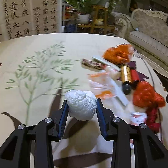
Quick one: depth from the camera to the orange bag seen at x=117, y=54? Approximately 0.237 metres.
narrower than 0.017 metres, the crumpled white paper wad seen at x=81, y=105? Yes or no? No.
